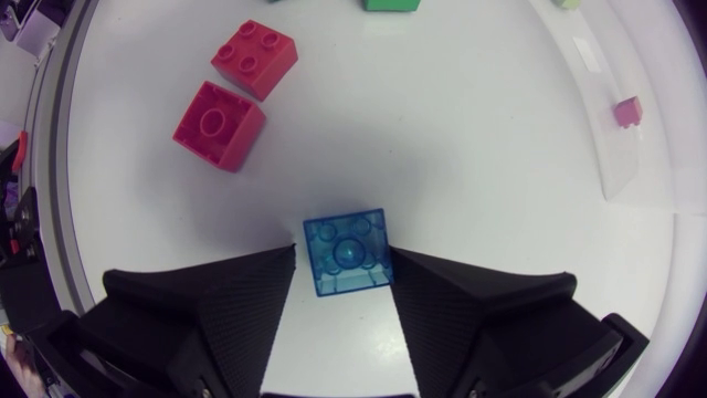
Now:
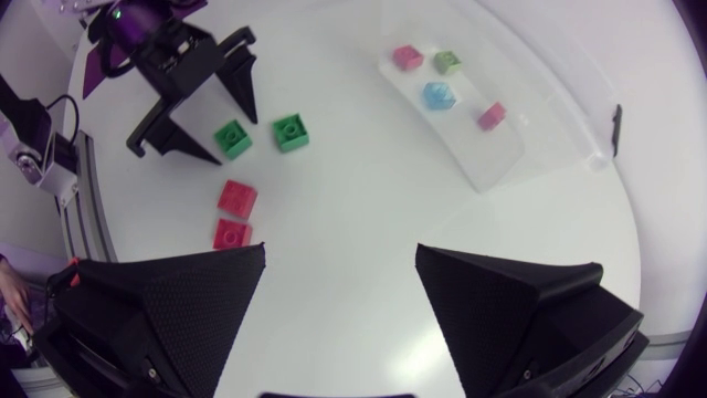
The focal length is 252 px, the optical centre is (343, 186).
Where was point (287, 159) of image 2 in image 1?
[369, 25]
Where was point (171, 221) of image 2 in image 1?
[142, 85]
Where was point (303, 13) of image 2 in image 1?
out of view
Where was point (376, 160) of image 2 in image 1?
[510, 85]
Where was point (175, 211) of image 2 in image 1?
[152, 70]
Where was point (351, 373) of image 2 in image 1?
out of view
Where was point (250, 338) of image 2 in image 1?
hidden
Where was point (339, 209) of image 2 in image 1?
[443, 136]
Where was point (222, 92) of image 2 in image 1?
out of view
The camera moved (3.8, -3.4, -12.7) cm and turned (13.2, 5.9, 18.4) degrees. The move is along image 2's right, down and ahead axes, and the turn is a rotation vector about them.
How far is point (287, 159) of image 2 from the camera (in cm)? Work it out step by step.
Match in image 1: (369, 25)
Lens distortion: too large to triangulate
Depth by eye ≈ 27.4 cm
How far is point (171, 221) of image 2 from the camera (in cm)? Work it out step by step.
Match in image 1: (142, 85)
Lens distortion: too large to triangulate
Depth by eye ≈ 24.0 cm
